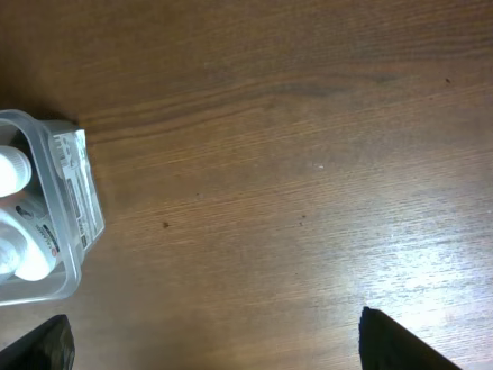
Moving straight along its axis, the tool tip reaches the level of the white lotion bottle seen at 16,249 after 132 millimetres.
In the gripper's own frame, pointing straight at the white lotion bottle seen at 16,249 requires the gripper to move down.
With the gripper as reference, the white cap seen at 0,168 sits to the left.
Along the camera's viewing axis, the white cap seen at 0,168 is 220 millimetres out.
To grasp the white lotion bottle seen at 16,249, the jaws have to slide left.
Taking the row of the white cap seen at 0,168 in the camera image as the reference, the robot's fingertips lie below it.
